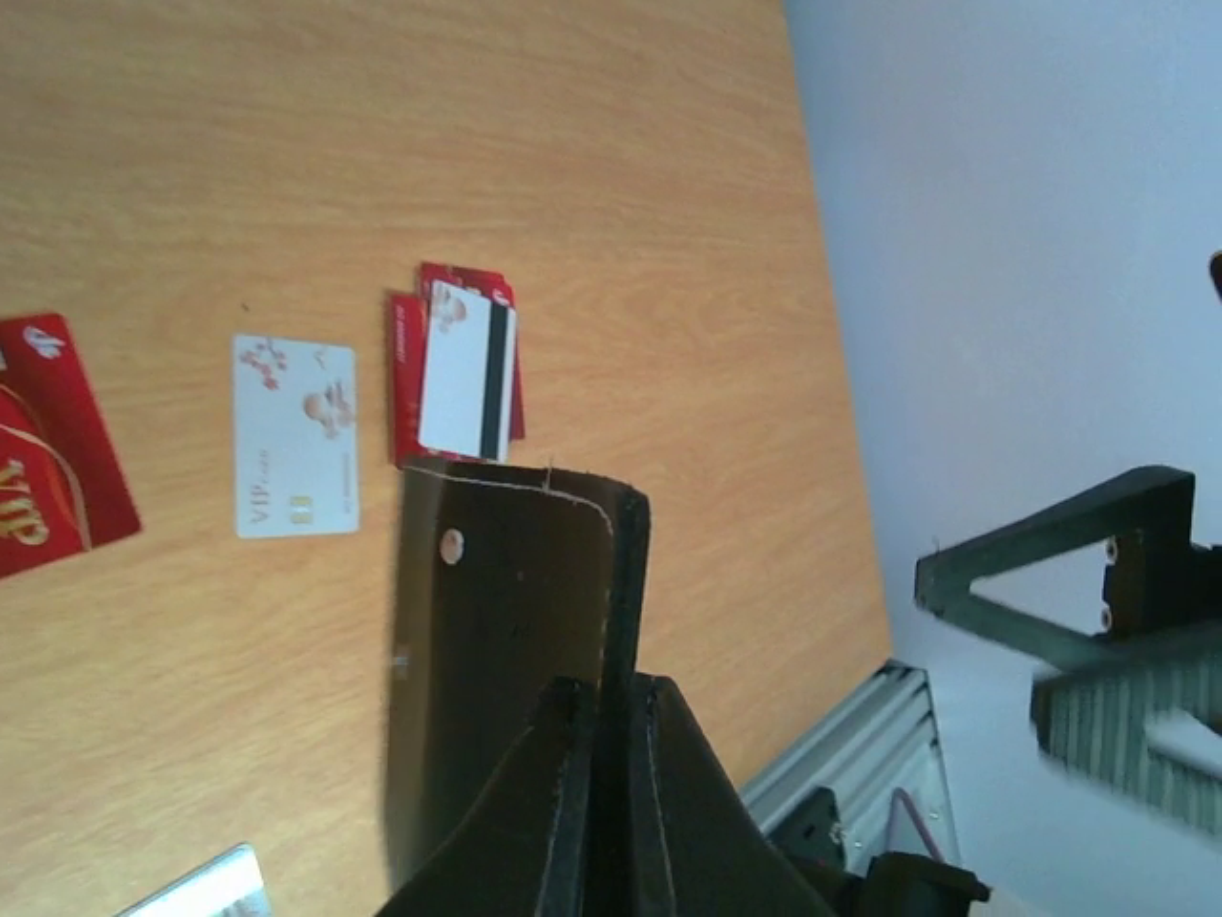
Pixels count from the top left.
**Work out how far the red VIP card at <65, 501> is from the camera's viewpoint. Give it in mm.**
264 millimetres

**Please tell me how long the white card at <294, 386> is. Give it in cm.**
8.5 centimetres

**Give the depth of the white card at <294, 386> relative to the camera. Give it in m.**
0.327 metres

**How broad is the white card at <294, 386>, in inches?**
2.0 inches

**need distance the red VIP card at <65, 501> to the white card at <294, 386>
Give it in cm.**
9.6 centimetres

